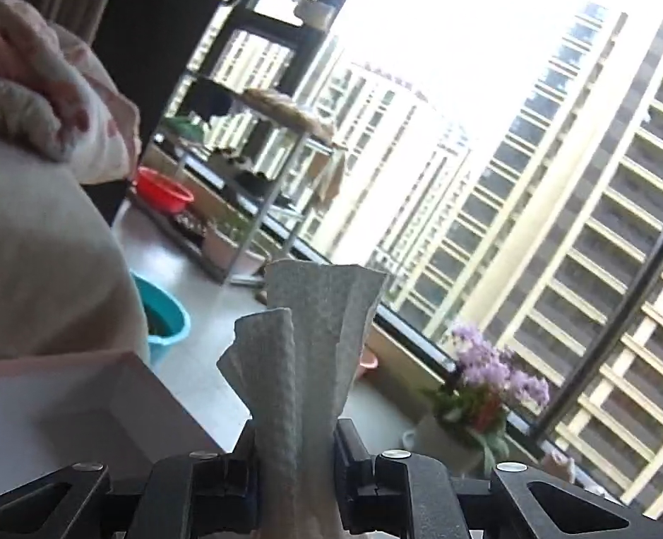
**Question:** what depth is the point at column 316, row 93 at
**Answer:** 2.666m.

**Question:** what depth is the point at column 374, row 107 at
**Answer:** 2.541m.

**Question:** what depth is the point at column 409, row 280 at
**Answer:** 2.489m.

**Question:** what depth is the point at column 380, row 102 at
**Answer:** 2.524m.

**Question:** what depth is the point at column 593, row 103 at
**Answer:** 2.095m.

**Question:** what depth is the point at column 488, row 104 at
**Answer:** 2.307m.

